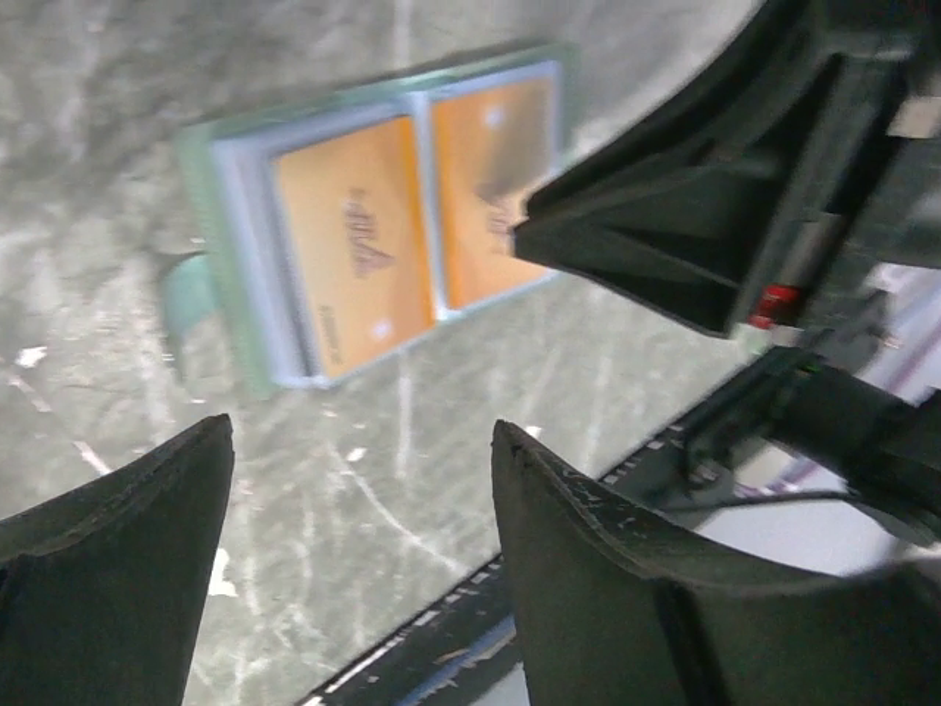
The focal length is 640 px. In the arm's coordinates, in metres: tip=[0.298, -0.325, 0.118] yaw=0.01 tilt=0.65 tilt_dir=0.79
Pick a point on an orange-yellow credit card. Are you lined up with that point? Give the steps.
Orange-yellow credit card: at (347, 180)
Going straight down, the gripper lands at: (235, 292)
Offset right in the picture ≈ 0.038 m
Offset up in the picture ≈ 0.041 m
Picture right, in the arm's axes = (cos(yaw), sin(yaw)) = (cos(0.01), sin(0.01)) = (1.000, 0.010)
Picture up, in the arm's axes = (-sin(yaw), cos(yaw)) = (-0.010, 1.000)
Move = offset right × picture right + offset up × picture up = 0.038 × (1.000, 0.010) + 0.041 × (-0.010, 1.000) = (0.038, 0.041) m
Goal = tip + move = (0.298, -0.325) + (0.038, 0.041) = (0.336, -0.284) m
Length of the move = √(0.038² + 0.041²) = 0.056 m
Lined up (within 0.02 m)? 0.056 ≥ 0.02, so no
